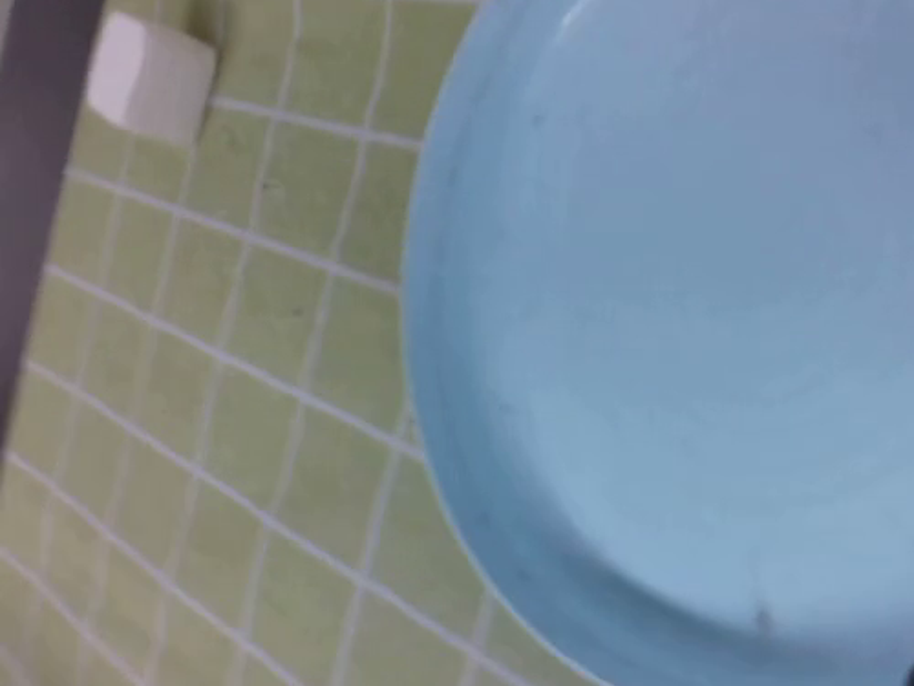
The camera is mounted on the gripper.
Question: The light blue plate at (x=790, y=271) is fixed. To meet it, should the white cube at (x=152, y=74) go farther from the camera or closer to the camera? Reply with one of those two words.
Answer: Closer.

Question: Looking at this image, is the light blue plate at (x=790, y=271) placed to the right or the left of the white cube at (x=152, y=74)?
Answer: Right.

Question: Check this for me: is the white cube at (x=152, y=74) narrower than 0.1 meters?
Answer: Yep.

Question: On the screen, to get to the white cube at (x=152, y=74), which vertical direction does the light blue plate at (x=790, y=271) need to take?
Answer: Up.

